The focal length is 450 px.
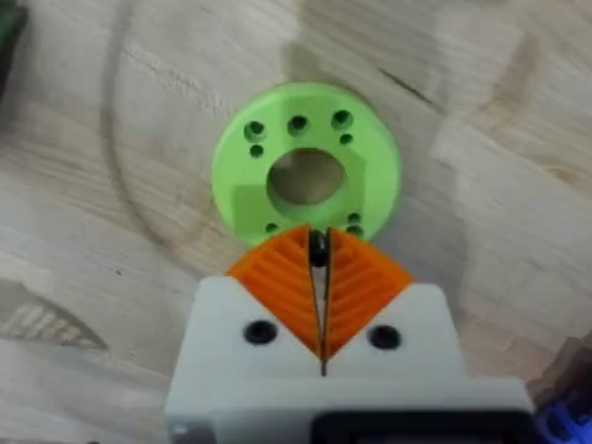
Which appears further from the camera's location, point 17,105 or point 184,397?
point 17,105

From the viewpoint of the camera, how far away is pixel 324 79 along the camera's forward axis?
205 millimetres

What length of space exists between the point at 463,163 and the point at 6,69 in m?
0.217

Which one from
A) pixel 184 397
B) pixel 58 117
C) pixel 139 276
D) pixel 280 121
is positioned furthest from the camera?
pixel 139 276

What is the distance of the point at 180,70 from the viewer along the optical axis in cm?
20.4

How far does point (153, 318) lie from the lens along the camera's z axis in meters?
0.272

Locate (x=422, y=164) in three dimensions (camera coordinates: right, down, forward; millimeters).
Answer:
(63, -29, 224)

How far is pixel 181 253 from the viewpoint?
250mm

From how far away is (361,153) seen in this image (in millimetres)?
200

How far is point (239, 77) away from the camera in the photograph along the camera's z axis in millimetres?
205

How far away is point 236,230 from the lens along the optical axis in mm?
220

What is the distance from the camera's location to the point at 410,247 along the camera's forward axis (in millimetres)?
247

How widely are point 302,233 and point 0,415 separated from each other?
0.270 m

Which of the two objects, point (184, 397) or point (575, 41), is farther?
point (575, 41)

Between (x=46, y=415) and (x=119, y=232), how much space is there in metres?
0.161

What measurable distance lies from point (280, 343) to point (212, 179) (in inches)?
3.71

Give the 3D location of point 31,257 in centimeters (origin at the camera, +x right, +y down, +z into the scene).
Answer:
(-14.4, 1.9, 25.2)

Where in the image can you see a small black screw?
(317, 248)
